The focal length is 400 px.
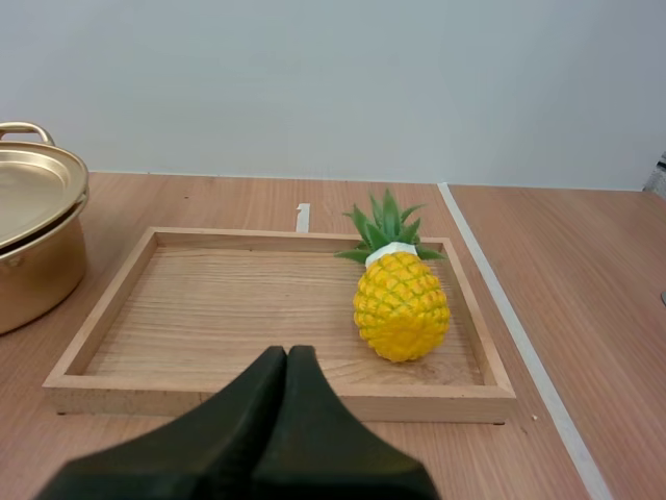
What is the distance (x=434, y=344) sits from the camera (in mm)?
243

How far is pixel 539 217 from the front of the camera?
0.44 m

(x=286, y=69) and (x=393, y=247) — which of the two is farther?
(x=286, y=69)

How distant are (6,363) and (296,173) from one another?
0.32 metres

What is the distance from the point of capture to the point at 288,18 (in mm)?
383

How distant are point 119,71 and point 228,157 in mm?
136

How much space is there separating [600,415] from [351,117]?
1.147 feet

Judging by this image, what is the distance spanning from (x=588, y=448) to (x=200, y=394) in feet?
0.72

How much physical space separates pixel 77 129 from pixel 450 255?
0.42 metres

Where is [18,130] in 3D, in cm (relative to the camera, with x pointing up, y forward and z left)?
(10.4, 33.8, 26.8)

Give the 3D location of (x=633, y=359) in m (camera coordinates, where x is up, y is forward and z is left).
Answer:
(-0.074, 0.281, -0.209)

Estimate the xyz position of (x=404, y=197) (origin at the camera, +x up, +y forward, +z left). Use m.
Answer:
(0.065, 0.459, -0.078)

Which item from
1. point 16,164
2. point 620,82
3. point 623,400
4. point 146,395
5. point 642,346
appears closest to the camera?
point 146,395

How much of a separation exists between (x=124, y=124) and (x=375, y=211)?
1.032 ft

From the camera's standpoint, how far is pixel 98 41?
39.1 cm

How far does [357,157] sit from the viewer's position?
471 mm

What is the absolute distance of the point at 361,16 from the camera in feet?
1.26

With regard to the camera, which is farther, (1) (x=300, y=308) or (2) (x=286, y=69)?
(2) (x=286, y=69)

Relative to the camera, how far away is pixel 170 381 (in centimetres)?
22.3

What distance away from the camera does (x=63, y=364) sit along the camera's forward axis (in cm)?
22.7

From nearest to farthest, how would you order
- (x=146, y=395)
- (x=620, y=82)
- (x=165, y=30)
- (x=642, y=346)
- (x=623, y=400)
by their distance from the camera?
(x=146, y=395)
(x=623, y=400)
(x=642, y=346)
(x=165, y=30)
(x=620, y=82)

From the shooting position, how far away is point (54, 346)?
266 millimetres

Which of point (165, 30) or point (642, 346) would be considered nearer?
point (642, 346)
